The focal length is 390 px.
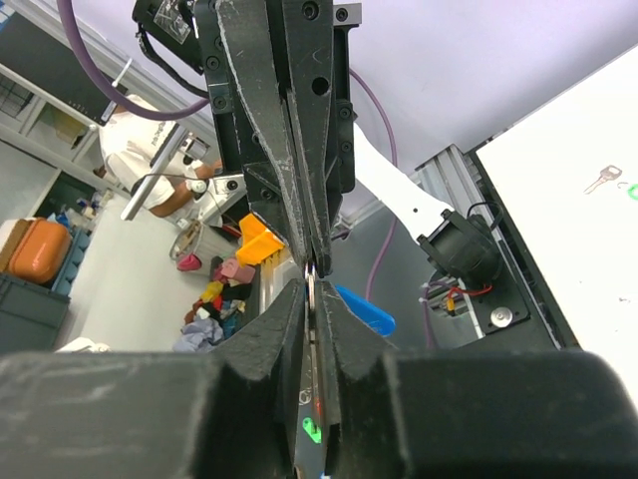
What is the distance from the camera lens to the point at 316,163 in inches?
6.34

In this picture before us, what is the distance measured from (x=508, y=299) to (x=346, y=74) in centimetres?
47.0

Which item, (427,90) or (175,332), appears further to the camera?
(175,332)

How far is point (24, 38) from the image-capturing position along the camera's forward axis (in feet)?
2.230

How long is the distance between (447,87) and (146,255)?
238.6 cm

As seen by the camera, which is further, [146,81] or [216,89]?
[146,81]

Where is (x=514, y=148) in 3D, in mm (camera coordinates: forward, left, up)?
(686, -349, 158)

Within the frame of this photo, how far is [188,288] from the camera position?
2.716 m

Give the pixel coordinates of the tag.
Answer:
(366, 312)

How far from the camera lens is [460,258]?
0.513 metres

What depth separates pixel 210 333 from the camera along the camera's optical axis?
2397 millimetres

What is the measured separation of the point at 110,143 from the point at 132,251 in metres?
1.366

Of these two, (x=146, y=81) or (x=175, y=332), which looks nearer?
(x=146, y=81)

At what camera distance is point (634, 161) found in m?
0.534

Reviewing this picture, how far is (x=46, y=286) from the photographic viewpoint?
6.766ft

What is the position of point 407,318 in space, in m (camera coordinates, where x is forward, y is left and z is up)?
(0.675, -0.156, -0.139)

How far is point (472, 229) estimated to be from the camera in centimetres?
50.5

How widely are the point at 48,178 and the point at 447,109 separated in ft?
9.422
